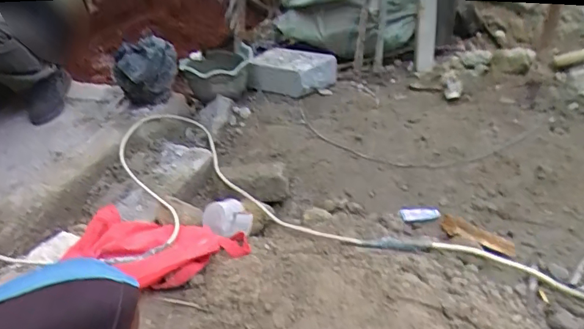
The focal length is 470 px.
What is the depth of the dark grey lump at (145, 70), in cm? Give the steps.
Edges: (145, 35), (145, 105)
Actual size ≈ 21.4 cm
Size in the image = 105 - 35 = 70 px
Distance from the camera = focal length × actual size / size in the image = 470 × 21.4 / 70 = 143.7 cm
